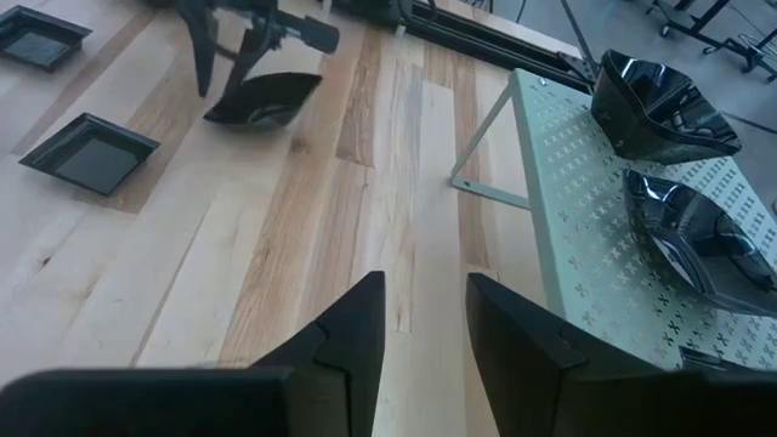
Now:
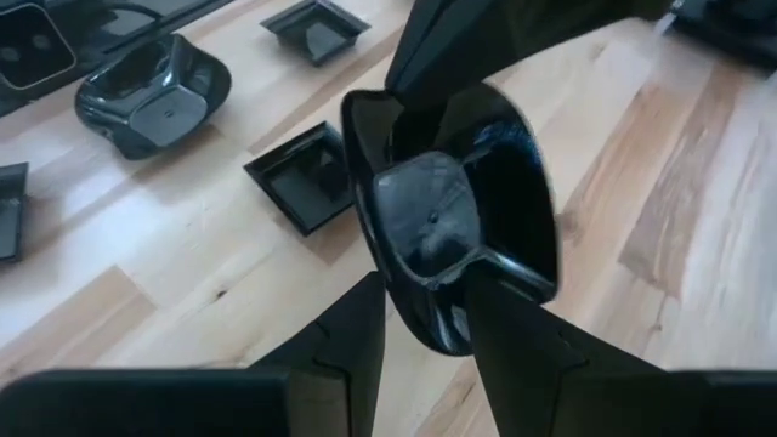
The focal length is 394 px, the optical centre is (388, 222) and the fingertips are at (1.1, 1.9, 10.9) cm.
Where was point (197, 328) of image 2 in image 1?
[33, 289]
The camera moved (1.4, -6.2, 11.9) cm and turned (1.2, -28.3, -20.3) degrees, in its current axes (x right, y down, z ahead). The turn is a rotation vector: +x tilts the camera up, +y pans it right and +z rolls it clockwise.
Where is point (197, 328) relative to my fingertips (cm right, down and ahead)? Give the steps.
Same point in image 1: (33, 289)
Lens distortion: small
Corrected for the turn = (33, 289) rotated by (-1.2, 28.3, 20.3) degrees = (287, 213)
Parallax in y = 213 - 328 = -115 px
Pixels from centre = 213 - 222 = -9 px
Depth = (focal length × move down - pixels from centre × move ahead) / parallax = (394 × (-6.2) - (-9) × 11.9) / (-115) = (-2442.8 - (-107.1)) / (-115) = -2335.7 / (-115) = 20.3 cm
Right of the camera ≈ -10.0 cm
Down from the camera ≈ 5.5 cm
Offset = (right, down, depth) - fingertips = (-10.0, 5.5, 20.3) - (1.1, 1.9, 10.9) = (-11.1, 3.6, 9.4) cm
Would the fingertips close on that exact spot? no
